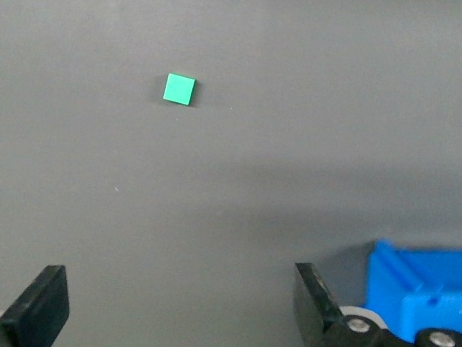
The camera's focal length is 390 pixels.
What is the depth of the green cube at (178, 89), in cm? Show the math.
True size ≈ 3.6 cm
Opposite edges: (175, 102), (182, 76)
Size in pixels = √((182 - 175)² + (102 - 76)²) = 27 px
Depth = focal length × true size / size in pixels = 390 × 3.6 / 27 = 52.0 cm
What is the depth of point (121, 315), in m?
0.63
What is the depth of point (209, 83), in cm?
55.1
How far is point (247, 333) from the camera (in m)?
0.63
